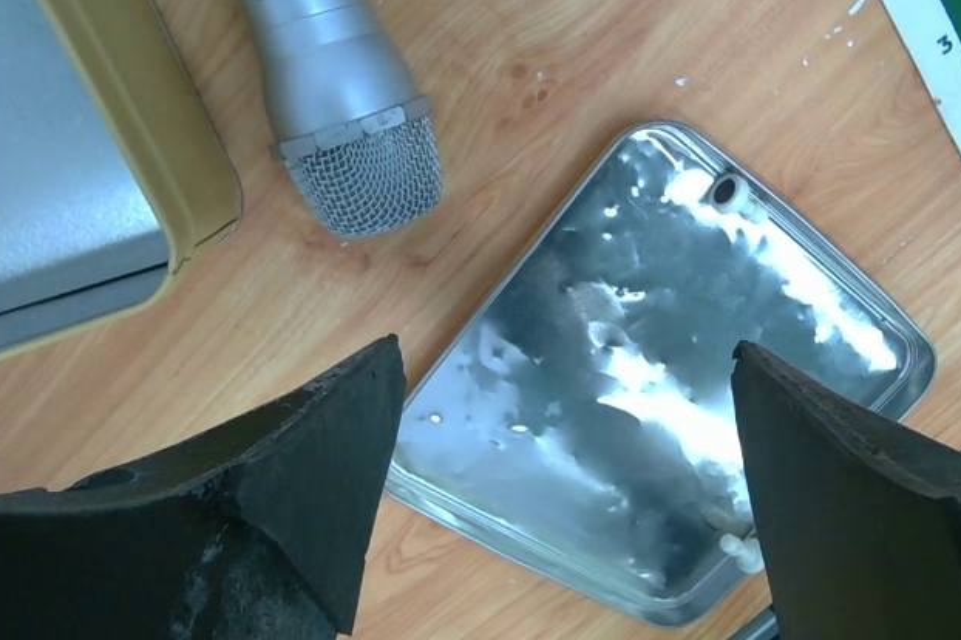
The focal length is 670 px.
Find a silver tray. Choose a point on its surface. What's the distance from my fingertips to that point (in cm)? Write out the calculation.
Where the fingertips would meet: at (568, 354), depth ≈ 14.9 cm
Silver tray: at (569, 461), depth ≈ 29.1 cm
Ahead = object depth - fingertip depth = 29.1 - 14.9 = 14.2 cm
Right of the fingertips ≈ -0.1 cm
Down from the fingertips ≈ 6.3 cm
Total distance = √(ahead² + right² + down²) = √(14.2² + (-0.1)² + 6.3²) = 15.5 cm
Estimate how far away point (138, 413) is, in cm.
25.1
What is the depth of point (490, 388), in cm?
27.1
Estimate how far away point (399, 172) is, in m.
0.193
